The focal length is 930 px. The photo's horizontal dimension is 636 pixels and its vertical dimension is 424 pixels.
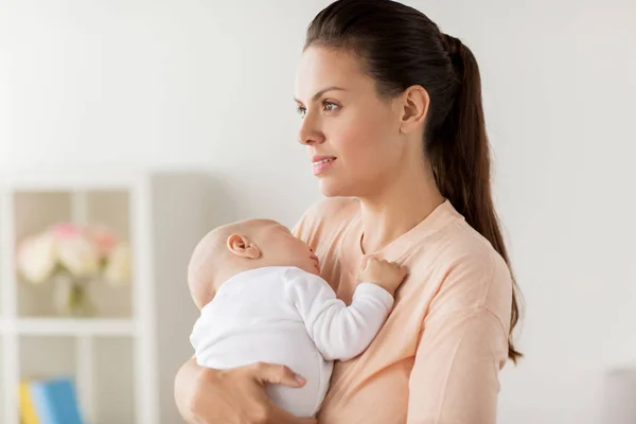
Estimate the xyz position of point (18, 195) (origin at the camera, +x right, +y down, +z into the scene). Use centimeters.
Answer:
(-103, -6, 318)

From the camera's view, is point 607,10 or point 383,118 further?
point 607,10

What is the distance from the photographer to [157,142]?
11.3 ft

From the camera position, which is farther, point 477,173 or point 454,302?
point 477,173

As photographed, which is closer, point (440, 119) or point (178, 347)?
point (440, 119)

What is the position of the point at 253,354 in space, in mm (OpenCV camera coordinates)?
(-103, 229, 1484)

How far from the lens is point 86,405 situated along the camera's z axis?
3.24 meters

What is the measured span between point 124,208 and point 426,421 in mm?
1984

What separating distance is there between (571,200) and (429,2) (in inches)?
30.2

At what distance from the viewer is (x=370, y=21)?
148cm

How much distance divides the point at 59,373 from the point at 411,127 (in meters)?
2.17

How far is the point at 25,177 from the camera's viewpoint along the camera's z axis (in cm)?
314

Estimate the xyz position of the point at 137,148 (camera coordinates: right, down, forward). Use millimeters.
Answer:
(-677, -236, 3467)

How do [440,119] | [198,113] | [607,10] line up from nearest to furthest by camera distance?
[440,119] → [607,10] → [198,113]

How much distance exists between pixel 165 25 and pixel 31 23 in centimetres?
61

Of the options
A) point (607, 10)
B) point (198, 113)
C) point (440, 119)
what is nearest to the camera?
point (440, 119)

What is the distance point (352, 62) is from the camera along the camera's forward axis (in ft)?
4.79

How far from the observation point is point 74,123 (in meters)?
3.58

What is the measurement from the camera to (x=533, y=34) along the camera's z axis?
9.34 feet

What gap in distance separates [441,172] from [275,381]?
1.51 ft

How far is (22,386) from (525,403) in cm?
171

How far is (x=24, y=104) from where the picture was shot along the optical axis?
367 centimetres

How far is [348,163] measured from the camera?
4.80 ft
